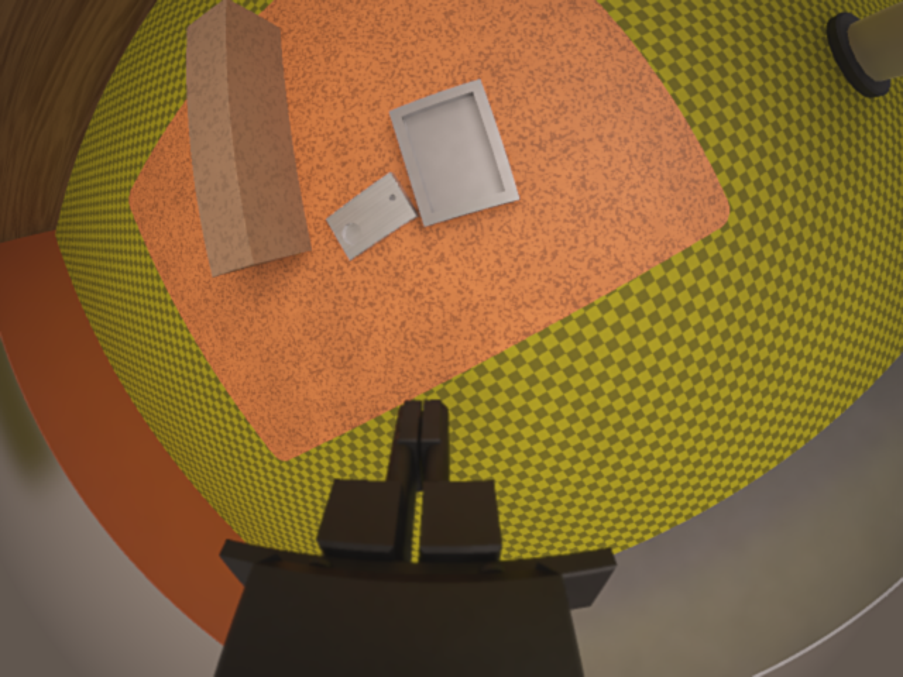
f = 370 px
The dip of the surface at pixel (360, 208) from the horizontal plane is 0°.
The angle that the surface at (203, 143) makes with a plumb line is 90°.
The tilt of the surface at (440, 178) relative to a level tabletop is 0°.
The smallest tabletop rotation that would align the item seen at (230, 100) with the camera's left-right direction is 80°.
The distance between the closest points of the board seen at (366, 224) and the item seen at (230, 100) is 2.4 cm.
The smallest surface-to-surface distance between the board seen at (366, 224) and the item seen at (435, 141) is 0.5 cm.
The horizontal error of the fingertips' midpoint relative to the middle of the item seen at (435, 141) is 11.9 cm.
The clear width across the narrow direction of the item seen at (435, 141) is 5.4 cm.
